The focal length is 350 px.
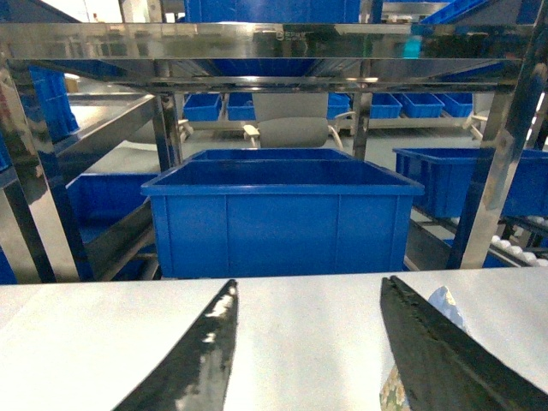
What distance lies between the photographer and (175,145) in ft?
3.81

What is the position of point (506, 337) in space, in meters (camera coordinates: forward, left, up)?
(0.431, -0.277, -0.157)

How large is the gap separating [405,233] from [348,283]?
0.558 feet

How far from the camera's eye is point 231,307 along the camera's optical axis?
0.09 metres

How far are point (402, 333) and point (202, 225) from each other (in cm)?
52.5

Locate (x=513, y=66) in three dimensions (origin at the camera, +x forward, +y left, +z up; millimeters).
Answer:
(437, -290, 188)

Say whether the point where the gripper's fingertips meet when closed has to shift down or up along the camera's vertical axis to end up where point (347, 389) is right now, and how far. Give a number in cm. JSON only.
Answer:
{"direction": "down", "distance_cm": 16.7}

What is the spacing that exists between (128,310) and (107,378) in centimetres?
10.7

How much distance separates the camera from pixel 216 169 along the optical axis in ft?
2.95

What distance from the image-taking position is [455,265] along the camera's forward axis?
58.6cm

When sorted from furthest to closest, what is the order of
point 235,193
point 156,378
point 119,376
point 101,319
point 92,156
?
point 92,156 → point 235,193 → point 101,319 → point 119,376 → point 156,378

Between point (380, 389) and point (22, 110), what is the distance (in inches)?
20.99

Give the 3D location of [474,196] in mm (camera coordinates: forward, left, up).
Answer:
(530, -291, 26)

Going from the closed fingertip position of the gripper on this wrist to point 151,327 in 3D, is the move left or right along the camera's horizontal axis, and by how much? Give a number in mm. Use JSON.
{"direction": "left", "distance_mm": 184}

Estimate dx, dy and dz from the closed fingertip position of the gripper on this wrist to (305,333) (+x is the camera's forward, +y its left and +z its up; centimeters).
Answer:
(34.0, -1.7, -13.1)

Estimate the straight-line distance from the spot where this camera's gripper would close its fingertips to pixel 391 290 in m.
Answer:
0.02

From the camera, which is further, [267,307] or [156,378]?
[267,307]

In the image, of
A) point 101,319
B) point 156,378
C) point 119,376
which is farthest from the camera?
point 101,319

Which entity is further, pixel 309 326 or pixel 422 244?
pixel 422 244

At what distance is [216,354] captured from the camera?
75mm

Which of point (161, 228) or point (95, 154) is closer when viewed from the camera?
point (161, 228)

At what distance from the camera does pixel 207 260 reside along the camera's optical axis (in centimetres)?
61.0

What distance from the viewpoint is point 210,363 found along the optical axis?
0.235 feet

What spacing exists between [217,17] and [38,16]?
28.5 cm

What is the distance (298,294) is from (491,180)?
0.33 m

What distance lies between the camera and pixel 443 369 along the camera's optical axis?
7.2cm

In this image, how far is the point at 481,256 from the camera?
57.1cm
